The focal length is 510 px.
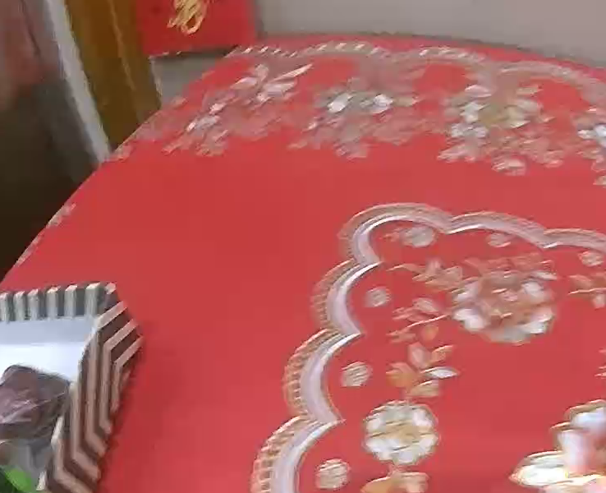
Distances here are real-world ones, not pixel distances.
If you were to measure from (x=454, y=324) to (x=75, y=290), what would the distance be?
0.172 m

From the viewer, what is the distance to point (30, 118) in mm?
541

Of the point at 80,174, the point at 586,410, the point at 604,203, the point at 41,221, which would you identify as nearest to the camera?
the point at 586,410

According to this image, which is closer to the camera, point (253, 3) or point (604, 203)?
point (604, 203)

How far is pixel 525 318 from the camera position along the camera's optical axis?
212mm

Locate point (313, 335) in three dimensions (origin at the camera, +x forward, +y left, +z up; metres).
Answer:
(0.221, -0.004, -0.039)

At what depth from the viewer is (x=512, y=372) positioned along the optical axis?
19.1cm

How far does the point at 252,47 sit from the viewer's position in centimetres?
53.7

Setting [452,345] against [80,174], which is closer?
[452,345]

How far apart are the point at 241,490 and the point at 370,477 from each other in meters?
0.049

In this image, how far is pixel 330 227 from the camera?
276mm

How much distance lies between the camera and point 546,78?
1.364 feet

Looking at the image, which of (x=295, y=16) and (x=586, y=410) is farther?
(x=295, y=16)

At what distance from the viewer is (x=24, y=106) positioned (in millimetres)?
526

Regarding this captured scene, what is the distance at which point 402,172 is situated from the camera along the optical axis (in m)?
0.308

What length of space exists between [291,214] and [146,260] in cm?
8.6

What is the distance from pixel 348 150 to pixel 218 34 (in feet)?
1.085

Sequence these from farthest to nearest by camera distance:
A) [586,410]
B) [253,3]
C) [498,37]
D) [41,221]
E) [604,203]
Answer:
[41,221], [253,3], [498,37], [604,203], [586,410]

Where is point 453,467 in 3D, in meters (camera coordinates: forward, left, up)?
(0.164, -0.054, -0.080)

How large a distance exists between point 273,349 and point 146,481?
0.260 feet

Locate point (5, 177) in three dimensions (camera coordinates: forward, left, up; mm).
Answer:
(519, 351, 104)

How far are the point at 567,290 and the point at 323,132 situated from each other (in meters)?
0.206

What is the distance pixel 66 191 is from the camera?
0.629 m
